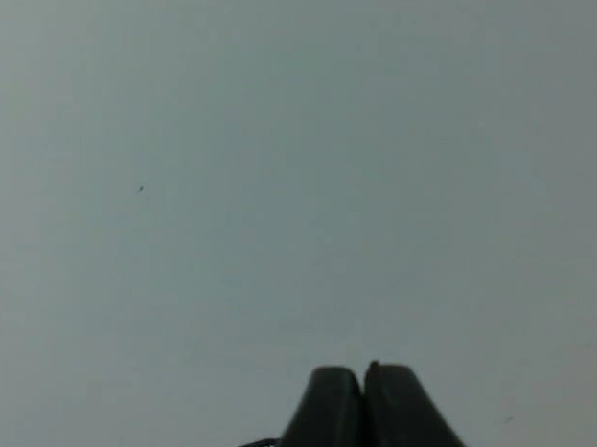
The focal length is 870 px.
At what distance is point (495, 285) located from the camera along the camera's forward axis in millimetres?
530

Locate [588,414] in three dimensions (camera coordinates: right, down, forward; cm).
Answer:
(18.1, 12.0, 54.0)

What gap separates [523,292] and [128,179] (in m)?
0.252

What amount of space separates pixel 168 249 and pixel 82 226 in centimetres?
5.5

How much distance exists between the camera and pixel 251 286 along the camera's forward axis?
0.544m

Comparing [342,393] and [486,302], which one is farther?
[486,302]

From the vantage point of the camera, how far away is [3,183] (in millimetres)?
546

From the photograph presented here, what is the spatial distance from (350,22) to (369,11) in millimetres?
13

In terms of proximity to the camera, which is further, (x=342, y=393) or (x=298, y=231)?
(x=298, y=231)

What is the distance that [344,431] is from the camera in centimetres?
9.6

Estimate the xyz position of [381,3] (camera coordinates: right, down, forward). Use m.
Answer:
(0.049, -0.130, 0.507)

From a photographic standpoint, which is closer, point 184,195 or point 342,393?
point 342,393

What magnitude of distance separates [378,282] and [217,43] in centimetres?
17.6

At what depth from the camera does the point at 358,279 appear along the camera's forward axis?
537mm

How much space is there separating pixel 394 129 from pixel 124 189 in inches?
6.70

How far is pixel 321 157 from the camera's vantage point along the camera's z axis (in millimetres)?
526

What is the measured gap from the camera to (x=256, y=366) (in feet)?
1.812

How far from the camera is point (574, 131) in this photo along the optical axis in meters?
0.507

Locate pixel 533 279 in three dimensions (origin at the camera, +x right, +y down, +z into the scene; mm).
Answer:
(144, 35, 527)

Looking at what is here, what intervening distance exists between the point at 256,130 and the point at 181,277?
0.104m

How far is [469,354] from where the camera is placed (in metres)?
0.539
